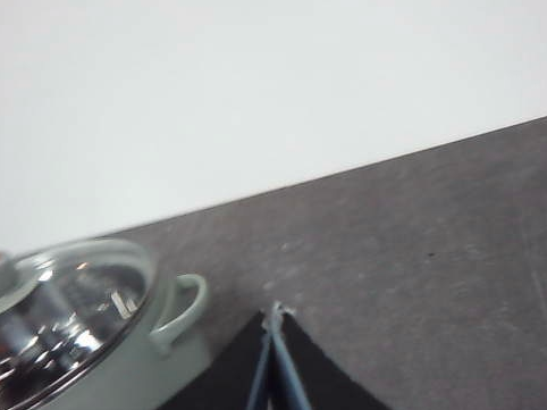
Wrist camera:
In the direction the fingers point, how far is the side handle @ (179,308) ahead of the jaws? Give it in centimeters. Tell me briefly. Estimated 22.6 centimetres.
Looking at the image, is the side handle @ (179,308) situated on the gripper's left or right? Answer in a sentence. I'm going with left.
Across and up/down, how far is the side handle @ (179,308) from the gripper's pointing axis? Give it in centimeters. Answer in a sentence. Shift 7.4 centimetres to the left and 13.0 centimetres down.
